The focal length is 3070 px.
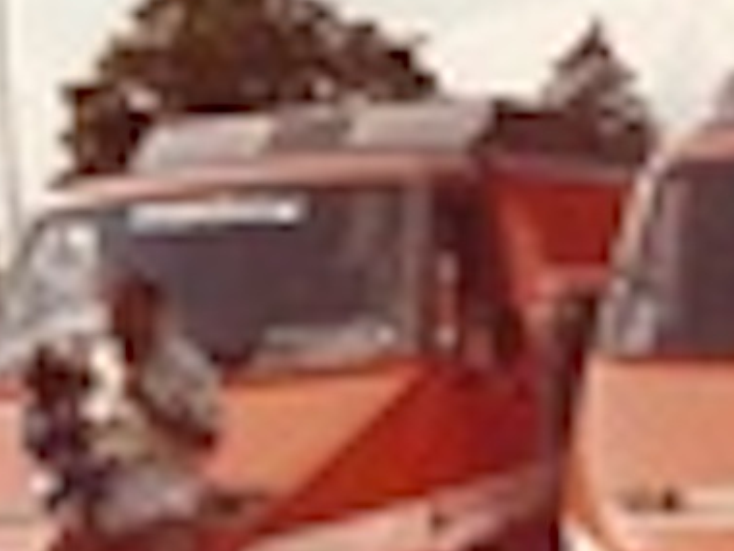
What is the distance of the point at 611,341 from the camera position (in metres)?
11.3

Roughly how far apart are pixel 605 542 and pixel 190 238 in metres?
2.86

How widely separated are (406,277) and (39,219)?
5.65ft

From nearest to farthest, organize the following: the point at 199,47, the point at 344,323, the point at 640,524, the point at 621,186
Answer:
the point at 640,524 → the point at 344,323 → the point at 621,186 → the point at 199,47

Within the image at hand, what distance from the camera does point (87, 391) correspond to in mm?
11279

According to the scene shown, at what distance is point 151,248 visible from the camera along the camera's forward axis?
40.8 ft

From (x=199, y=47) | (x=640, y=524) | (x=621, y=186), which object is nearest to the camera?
(x=640, y=524)

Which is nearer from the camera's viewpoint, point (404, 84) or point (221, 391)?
point (221, 391)

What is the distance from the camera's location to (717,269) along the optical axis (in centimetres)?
1129

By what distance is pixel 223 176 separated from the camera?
12673mm

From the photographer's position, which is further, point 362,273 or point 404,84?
point 404,84

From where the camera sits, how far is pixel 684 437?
10430mm

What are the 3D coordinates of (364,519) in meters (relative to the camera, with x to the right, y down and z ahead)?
(-0.01, 0.88, 11.14)

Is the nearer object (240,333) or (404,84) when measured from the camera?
(240,333)

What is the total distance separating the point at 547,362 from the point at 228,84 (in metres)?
49.7

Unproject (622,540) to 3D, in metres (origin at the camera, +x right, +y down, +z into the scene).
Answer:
(0.84, 0.87, 10.11)

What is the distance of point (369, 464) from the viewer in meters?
11.2

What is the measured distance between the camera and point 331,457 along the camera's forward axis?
11.1 meters

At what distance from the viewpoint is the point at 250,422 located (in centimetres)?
1139

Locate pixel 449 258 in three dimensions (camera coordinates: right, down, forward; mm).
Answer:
(329, -70, 12301)

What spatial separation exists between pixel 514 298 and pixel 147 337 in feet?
7.55

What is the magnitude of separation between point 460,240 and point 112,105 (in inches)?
1975

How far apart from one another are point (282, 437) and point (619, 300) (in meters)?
1.35
